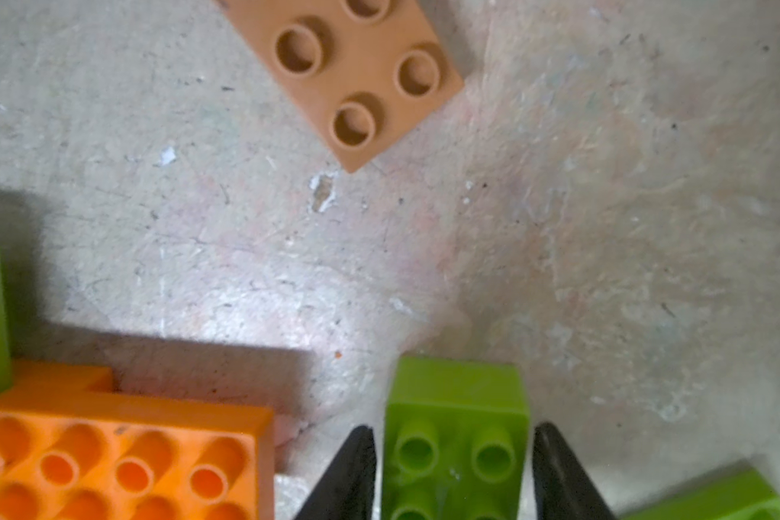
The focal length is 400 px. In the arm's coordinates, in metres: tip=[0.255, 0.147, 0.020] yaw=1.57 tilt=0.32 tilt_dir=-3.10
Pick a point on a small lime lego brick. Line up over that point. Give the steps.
Small lime lego brick: at (453, 482)
Where the gripper would land: (452, 449)
Error right in the picture ≈ 0.000 m
Error up in the picture ≈ -0.002 m
Picture right, in the arm's axes = (cos(yaw), sin(yaw)) = (cos(1.57), sin(1.57)) = (0.001, 1.000)
Picture up, in the arm's axes = (-sin(yaw), cos(yaw)) = (-1.000, 0.001)
Move = error right * picture right + error up * picture up = 0.000 * (0.001, 1.000) + (-0.002) * (-1.000, 0.001) = (0.002, 0.000) m
New position = tip + move = (0.255, 0.147) + (0.002, 0.000) = (0.257, 0.147) m
Length of the move = sqrt(0.002^2 + 0.000^2) = 0.002 m
Already lined up (within 0.02 m)? 0.002 < 0.02, so yes
